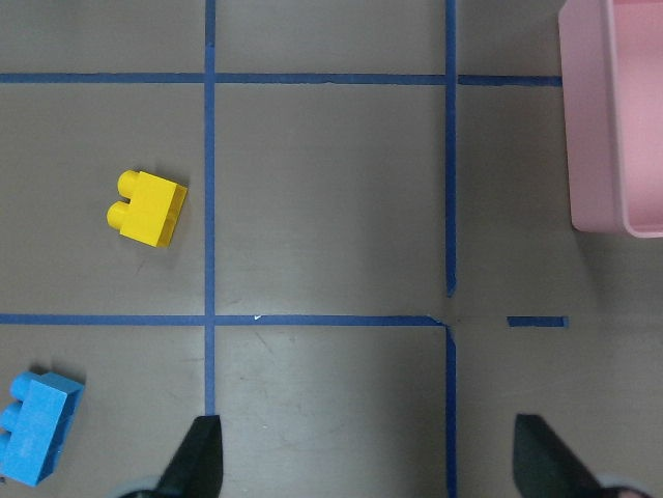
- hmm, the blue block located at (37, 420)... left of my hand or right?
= left
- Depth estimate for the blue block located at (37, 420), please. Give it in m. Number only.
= 0.445
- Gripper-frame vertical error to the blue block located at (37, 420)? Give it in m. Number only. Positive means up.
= -0.132
